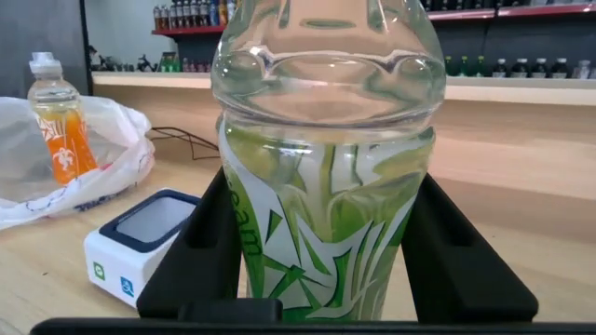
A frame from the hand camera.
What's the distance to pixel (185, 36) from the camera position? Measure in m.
2.132

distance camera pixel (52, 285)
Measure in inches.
12.9

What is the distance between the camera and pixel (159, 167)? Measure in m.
0.634

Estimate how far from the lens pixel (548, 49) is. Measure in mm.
1498

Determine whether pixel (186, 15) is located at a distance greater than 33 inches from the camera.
Yes

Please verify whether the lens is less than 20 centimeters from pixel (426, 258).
Yes

